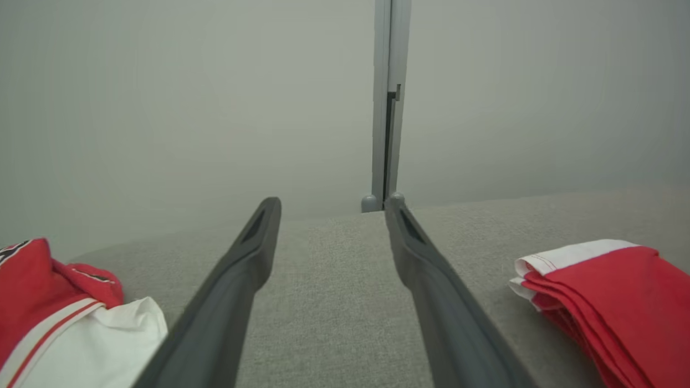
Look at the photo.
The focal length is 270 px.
Depth to the spot at (x=594, y=65), please. Answer in centimetres. No need to be exact. Return JSON.
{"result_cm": 59}
Tell me if the spot at (x=471, y=173) is nearer to the camera than 30 cm. Return JSON.
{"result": false}
Depth to the spot at (x=172, y=226), please. Answer in centimetres. No need to be exact. Return JSON.
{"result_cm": 65}
Can you tell how far the spot at (x=596, y=321) is from the camera (centimetres)? No need to be exact. Return JSON.
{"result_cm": 17}
What is the distance between the camera and the spot at (x=469, y=228) (centimetres)? No need to be exact. Return JSON.
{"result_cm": 34}
